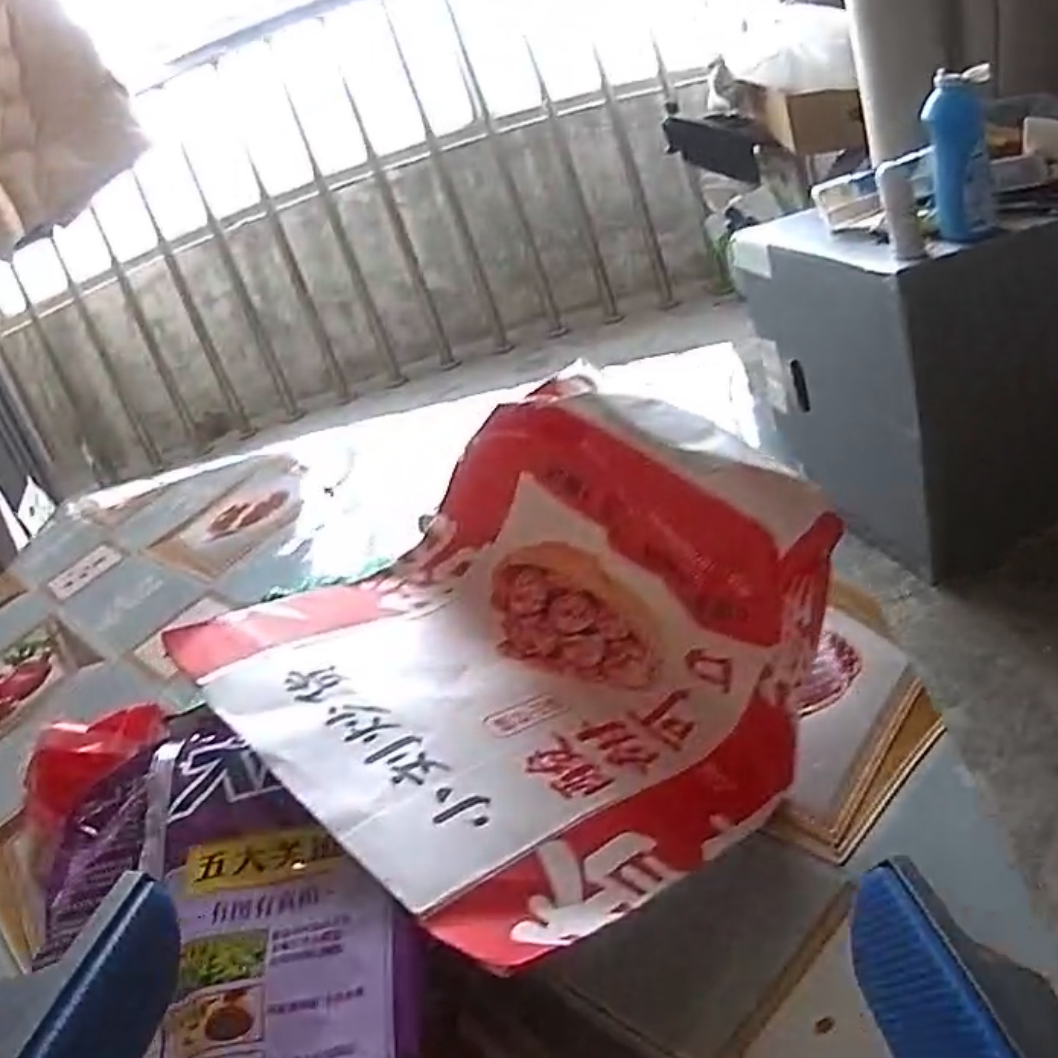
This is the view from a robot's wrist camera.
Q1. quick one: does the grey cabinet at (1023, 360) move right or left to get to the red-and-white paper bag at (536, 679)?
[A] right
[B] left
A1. B

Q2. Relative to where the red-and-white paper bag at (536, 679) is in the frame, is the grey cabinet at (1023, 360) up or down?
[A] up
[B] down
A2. A

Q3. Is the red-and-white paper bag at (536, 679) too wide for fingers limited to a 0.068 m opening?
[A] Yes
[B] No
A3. A

